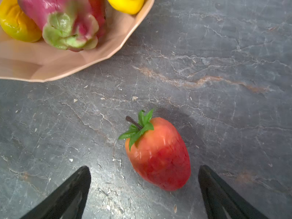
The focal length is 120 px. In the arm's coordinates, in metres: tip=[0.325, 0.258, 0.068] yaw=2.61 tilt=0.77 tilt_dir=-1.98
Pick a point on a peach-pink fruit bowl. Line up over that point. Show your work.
Peach-pink fruit bowl: pixel (19, 62)
Spot straight below the gripper: (144, 172)
Gap right in the picture ≈ -0.157 m
Gap up in the picture ≈ 0.115 m
Picture right, in the arm's axes = (cos(yaw), sin(yaw)) = (cos(2.61), sin(2.61)) = (-0.862, 0.507)
Picture up, in the arm's axes = (-sin(yaw), cos(yaw)) = (-0.507, -0.862)
Move = gap right * picture right + gap up * picture up = -0.157 * (-0.862, 0.507) + 0.115 * (-0.507, -0.862) = (0.077, -0.179) m
Goal = tip + move = (0.325, 0.258) + (0.077, -0.179) = (0.402, 0.079) m
Length of the move = sqrt(0.077^2 + (-0.179)^2) = 0.195 m
Lined up before moving (within 0.02 m)? 0.195 >= 0.02, so no
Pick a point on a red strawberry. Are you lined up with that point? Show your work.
Red strawberry: pixel (158, 153)
Spot straight below the gripper: (144, 172)
Gap right in the picture ≈ 0.013 m
Gap up in the picture ≈ 0.013 m
Picture right, in the arm's axes = (cos(yaw), sin(yaw)) = (cos(2.61), sin(2.61)) = (-0.862, 0.507)
Picture up, in the arm's axes = (-sin(yaw), cos(yaw)) = (-0.507, -0.862)
Move = gap right * picture right + gap up * picture up = 0.013 * (-0.862, 0.507) + 0.013 * (-0.507, -0.862) = (-0.018, -0.005) m
Goal = tip + move = (0.325, 0.258) + (-0.018, -0.005) = (0.307, 0.253) m
Length of the move = sqrt((-0.018)^2 + (-0.005)^2) = 0.019 m
Lined up (within 0.02 m)? 0.019 < 0.02, so yes
